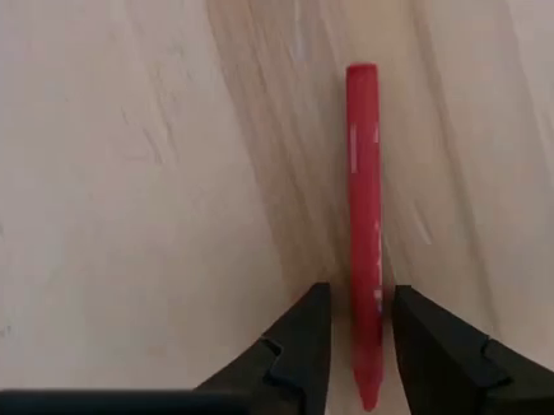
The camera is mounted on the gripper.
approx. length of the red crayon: 3.3 in
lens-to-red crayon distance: 3.8 in
